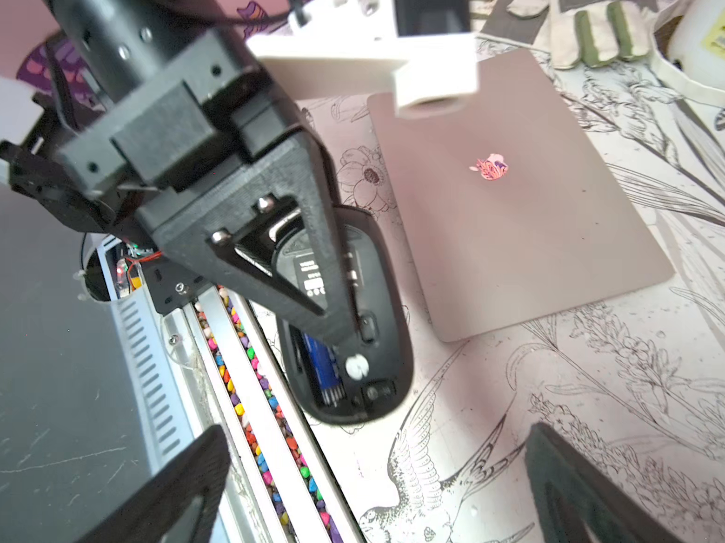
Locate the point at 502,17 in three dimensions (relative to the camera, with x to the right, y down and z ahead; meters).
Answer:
(0.193, -0.326, 0.415)

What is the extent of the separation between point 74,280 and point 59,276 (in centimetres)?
2.5

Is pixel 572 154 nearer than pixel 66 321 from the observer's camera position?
Yes

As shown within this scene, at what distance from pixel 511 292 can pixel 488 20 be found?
0.368m

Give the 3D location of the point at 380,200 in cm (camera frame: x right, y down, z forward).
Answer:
(2.1, -7.5, 35.4)

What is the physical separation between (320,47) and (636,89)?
41.9 cm

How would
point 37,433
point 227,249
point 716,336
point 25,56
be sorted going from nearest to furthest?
point 227,249 → point 716,336 → point 37,433 → point 25,56

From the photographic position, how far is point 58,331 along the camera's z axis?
0.370 m

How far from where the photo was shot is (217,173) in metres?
0.114

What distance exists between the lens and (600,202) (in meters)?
0.299

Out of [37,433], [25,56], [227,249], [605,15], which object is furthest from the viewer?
[25,56]

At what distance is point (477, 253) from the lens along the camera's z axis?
310 millimetres

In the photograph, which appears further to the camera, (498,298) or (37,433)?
(37,433)

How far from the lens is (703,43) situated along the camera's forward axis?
0.297 m

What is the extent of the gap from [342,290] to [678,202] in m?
0.358

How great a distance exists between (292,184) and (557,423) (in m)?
0.268

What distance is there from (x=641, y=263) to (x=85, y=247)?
61.7 centimetres

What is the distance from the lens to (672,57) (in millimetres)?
333

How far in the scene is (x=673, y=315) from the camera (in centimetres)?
25.8

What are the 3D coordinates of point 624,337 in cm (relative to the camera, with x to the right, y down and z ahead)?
(22.5, 5.3, 26.0)

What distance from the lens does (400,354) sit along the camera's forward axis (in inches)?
5.68

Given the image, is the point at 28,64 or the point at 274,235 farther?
the point at 28,64

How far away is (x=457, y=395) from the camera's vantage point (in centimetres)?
27.0
